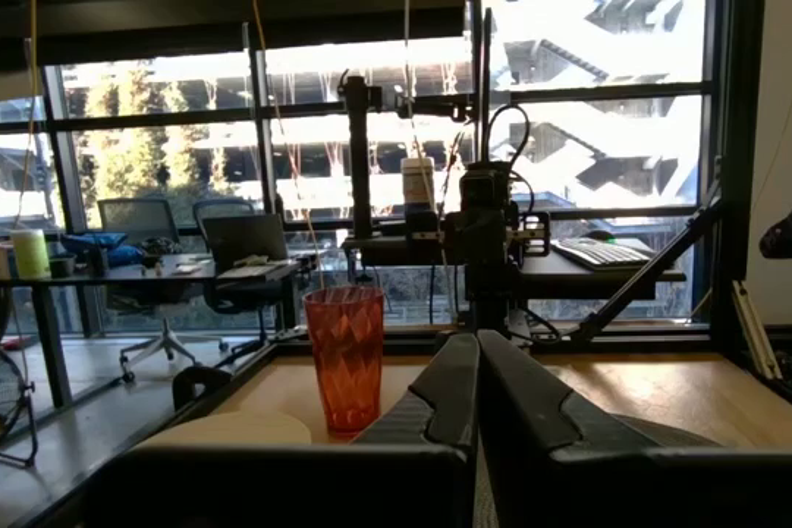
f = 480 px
A ruler laid along the red faceted cup at pixel (343,308) would read about 165 millimeters.
The real-world width of the red faceted cup at pixel (343,308) is close to 71 millimeters.
Looking through the camera, the red faceted cup at pixel (343,308) is about 502 millimeters away.
